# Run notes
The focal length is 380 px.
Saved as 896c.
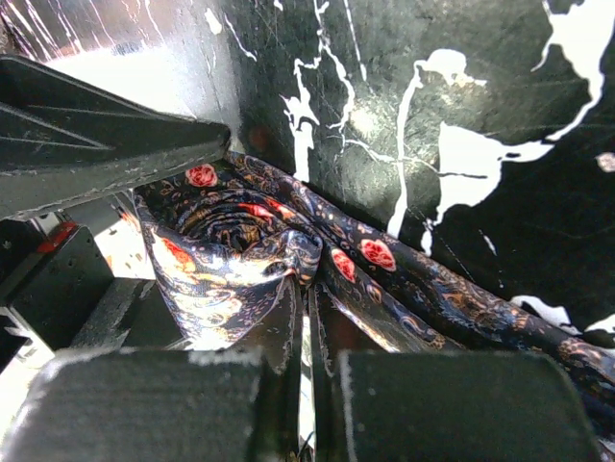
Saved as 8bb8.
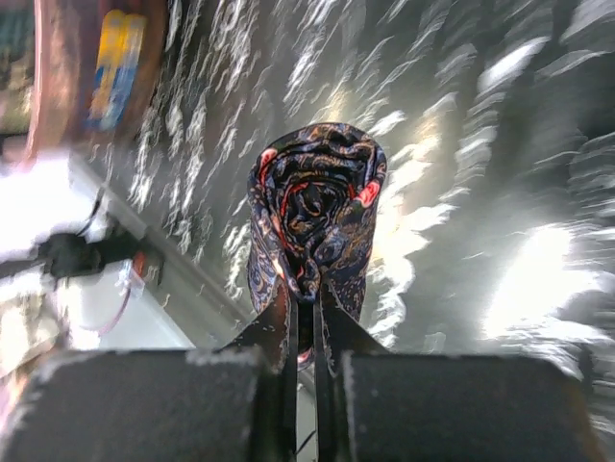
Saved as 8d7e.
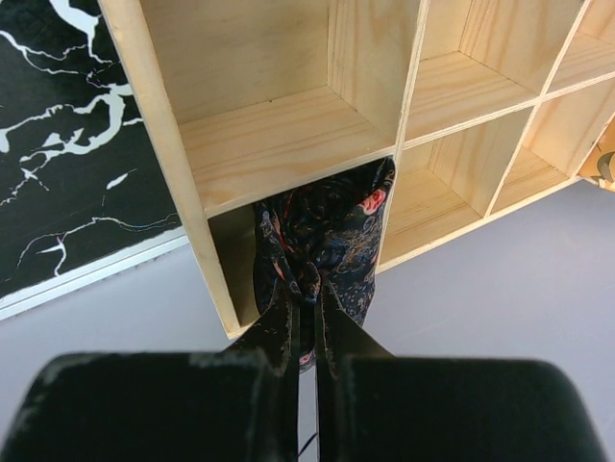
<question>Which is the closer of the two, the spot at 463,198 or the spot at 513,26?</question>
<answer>the spot at 513,26</answer>
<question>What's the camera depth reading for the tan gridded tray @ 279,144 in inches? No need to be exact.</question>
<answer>5 in</answer>
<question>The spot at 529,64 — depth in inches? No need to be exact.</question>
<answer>6 in</answer>
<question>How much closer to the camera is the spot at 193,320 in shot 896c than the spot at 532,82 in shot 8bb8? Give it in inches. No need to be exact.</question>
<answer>5 in</answer>
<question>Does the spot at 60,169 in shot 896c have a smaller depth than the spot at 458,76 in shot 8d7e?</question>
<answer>yes</answer>
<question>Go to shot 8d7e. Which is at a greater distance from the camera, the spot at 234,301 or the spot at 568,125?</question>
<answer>the spot at 568,125</answer>
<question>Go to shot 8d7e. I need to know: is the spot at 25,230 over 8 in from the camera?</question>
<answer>no</answer>
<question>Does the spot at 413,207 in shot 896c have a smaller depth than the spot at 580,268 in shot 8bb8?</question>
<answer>yes</answer>
